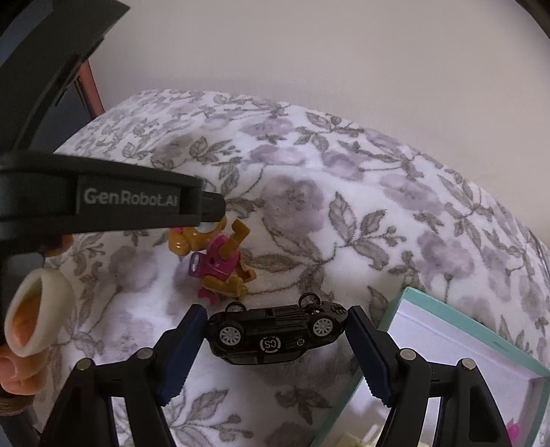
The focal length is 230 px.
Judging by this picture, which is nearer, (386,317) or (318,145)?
(386,317)

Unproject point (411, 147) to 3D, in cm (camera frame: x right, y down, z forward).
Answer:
(19.6, -11.4, 27.7)

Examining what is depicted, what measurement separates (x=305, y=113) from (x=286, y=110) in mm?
34

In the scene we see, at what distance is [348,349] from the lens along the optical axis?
0.133 meters

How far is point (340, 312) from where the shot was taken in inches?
4.06

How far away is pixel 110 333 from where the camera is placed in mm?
140

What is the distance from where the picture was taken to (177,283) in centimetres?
17.0

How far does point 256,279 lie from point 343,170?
154 mm

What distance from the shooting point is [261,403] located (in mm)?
113

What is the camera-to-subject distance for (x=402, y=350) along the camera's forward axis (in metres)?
0.065

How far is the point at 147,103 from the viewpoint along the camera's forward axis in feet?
1.547

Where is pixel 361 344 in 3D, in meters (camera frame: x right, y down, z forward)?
(0.037, 0.050, 0.081)

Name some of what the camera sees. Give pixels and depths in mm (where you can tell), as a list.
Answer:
- upturned toy car [275,334]: 95 mm
- teal box [467,341]

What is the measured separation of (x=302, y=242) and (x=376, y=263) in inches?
2.51

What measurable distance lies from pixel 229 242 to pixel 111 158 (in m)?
0.328

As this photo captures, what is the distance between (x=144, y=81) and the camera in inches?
23.74

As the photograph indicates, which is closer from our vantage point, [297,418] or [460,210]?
[297,418]

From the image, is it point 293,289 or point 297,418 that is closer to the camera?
point 297,418
